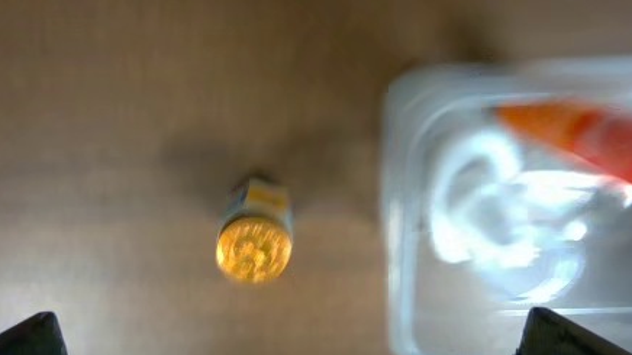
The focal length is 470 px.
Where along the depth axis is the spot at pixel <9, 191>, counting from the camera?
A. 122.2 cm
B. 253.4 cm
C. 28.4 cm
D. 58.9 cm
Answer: C. 28.4 cm
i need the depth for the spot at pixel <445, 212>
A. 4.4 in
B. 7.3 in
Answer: B. 7.3 in
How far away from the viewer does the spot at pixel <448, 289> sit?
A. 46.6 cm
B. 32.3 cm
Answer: B. 32.3 cm
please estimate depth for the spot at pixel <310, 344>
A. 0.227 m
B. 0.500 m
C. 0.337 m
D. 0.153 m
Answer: C. 0.337 m
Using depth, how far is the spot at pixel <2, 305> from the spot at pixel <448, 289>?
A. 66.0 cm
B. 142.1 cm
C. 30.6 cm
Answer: C. 30.6 cm
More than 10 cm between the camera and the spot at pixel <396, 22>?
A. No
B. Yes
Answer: B. Yes
